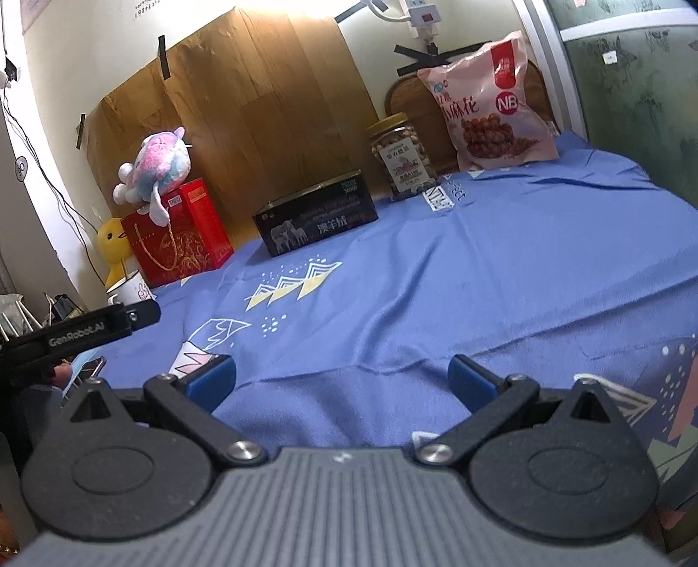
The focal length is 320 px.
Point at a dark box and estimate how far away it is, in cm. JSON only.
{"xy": [304, 217], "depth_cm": 53.2}
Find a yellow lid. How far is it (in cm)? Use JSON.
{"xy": [393, 121], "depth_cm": 53.1}
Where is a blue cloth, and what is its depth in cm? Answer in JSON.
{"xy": [561, 270], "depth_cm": 23.2}
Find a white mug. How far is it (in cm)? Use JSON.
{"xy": [129, 290], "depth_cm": 53.9}
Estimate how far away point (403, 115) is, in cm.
53.9
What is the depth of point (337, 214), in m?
0.528
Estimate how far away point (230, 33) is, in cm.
51.4
